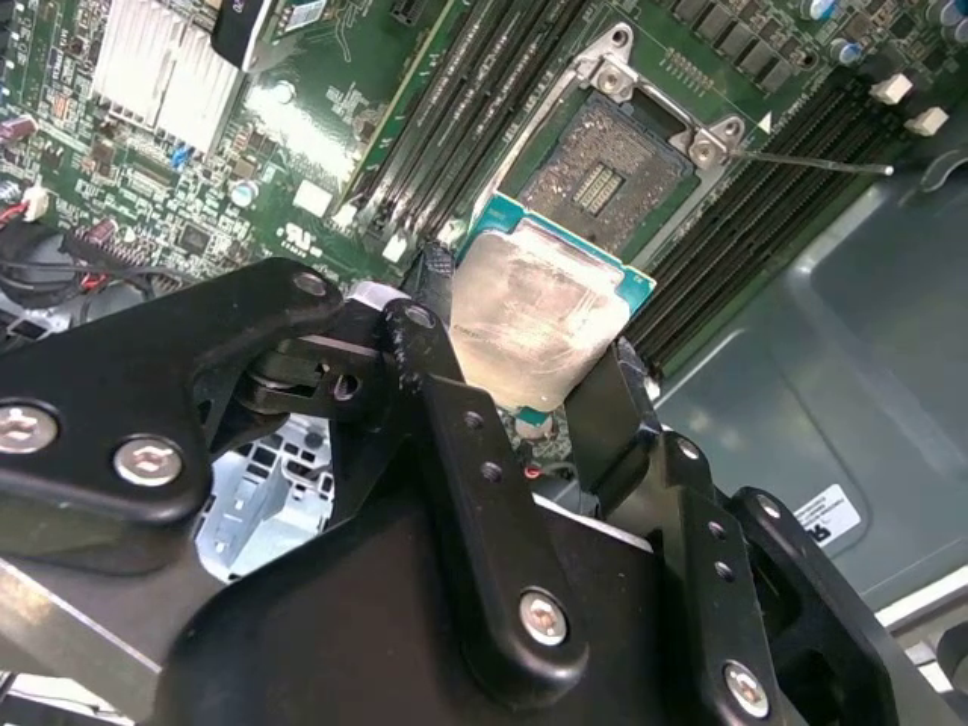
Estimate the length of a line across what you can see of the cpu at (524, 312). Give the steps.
Real size ≈ 4.2 cm
Edges: (454, 272), (601, 356)
Size in the image = sqrt((601 - 454)^2 + (356 - 272)^2) = 169 px
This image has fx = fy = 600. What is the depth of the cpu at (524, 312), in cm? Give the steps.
Depth = focal length * real size / size in the image = 600 * 4.2 / 169 = 14.9 cm
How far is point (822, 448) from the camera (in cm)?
20.5
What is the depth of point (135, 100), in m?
0.22
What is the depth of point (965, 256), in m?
0.20
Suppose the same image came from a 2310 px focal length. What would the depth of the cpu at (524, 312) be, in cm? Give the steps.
Depth = focal length * real size / size in the image = 2310 * 4.2 / 169 = 57.4 cm
